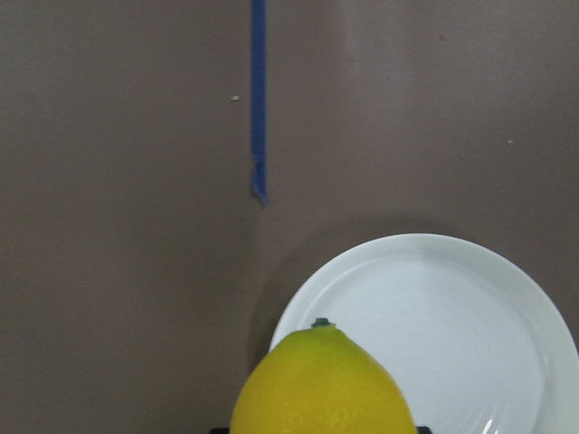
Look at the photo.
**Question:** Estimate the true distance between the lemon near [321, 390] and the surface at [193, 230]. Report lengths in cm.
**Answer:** 17.9 centimeters

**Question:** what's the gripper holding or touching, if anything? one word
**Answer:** Lemon

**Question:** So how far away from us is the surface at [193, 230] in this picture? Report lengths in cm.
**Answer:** 28.9 centimeters

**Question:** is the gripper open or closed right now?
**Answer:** It's partly open, with its fingertips spread apart.

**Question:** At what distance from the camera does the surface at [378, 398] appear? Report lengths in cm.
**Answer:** 13.8 centimeters

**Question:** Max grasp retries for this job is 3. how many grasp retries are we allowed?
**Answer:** 3 retries

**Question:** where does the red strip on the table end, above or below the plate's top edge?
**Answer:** Above it, but the strip is blue

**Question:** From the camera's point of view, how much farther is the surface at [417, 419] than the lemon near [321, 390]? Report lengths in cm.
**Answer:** 14.0 centimeters

